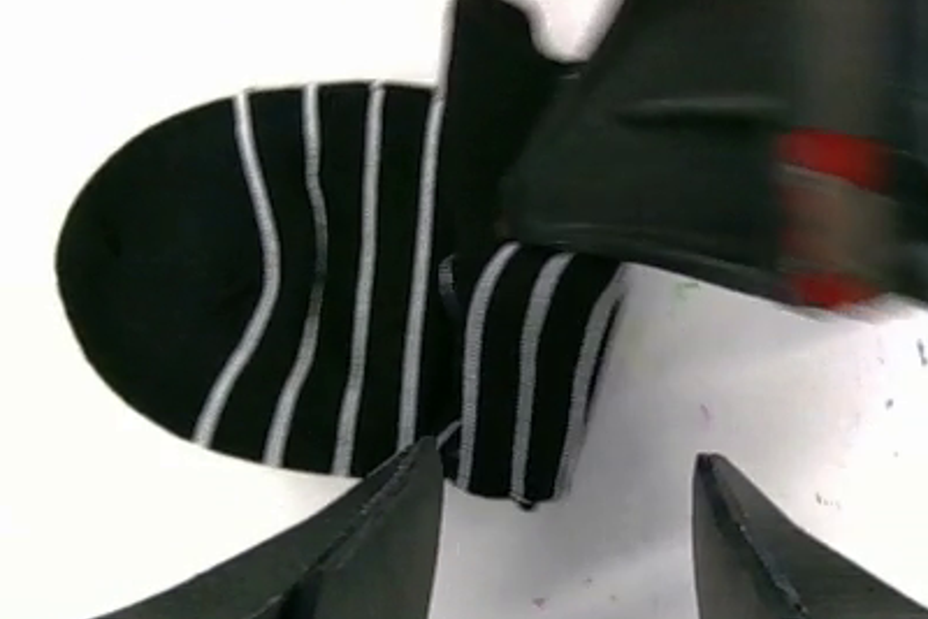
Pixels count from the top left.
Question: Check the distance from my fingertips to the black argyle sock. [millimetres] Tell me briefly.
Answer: 77 millimeters, roughly.

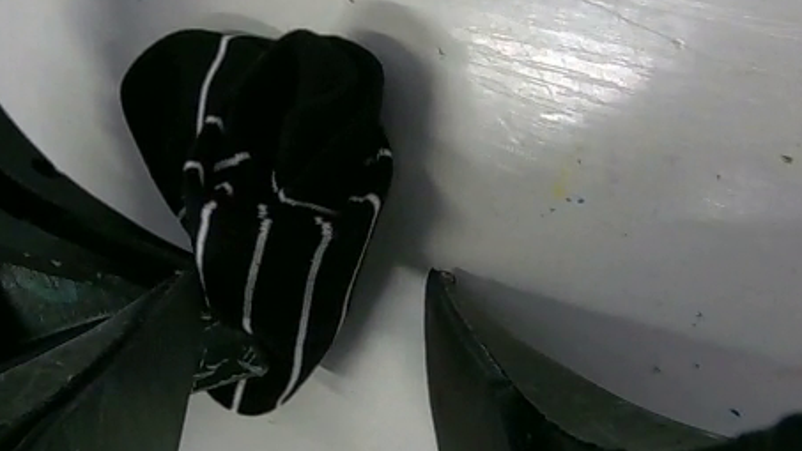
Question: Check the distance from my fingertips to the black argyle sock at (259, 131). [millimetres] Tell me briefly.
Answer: 36 millimeters, roughly.

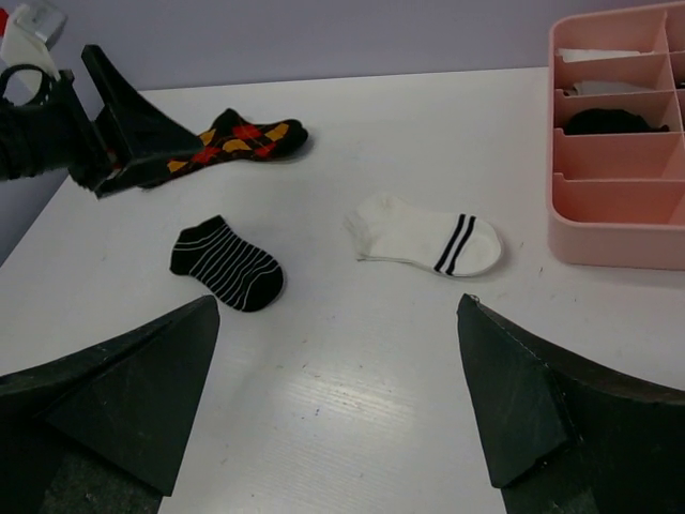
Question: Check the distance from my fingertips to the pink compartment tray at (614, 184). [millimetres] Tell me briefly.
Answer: 376 millimeters, roughly.

